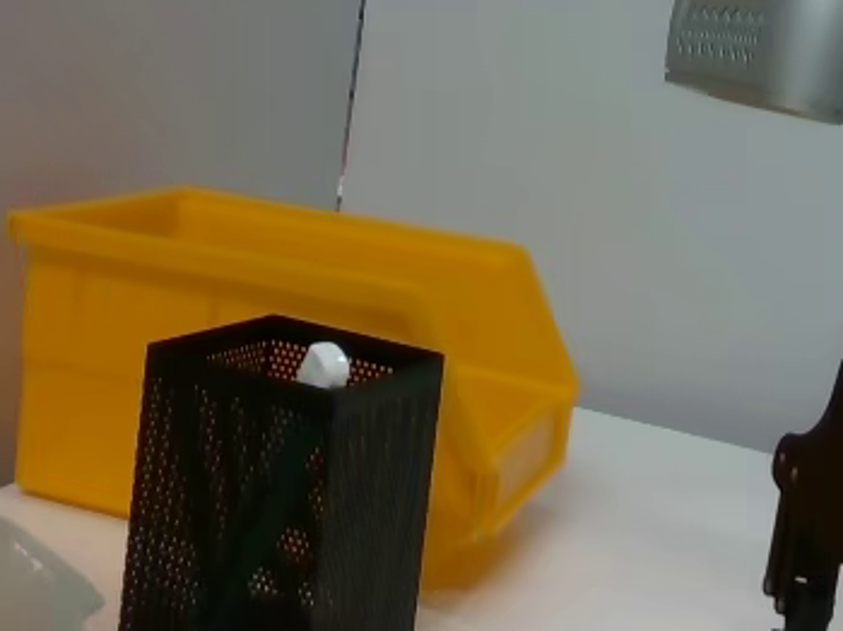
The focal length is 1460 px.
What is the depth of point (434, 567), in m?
0.58
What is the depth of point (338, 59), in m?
0.91
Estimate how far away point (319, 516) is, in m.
0.43
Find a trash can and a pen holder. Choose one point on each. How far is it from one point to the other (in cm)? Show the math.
Trash can: pixel (234, 275), depth ≈ 56.7 cm
Pen holder: pixel (275, 535), depth ≈ 44.1 cm
Offset across the image ≈ 7.3 cm
Depth offset = 56.7 − 44.1 = 12.6 cm
Total distance = √(offset across the image² + depth offset²) = √(7.3² + 12.6²) = 14.6 cm
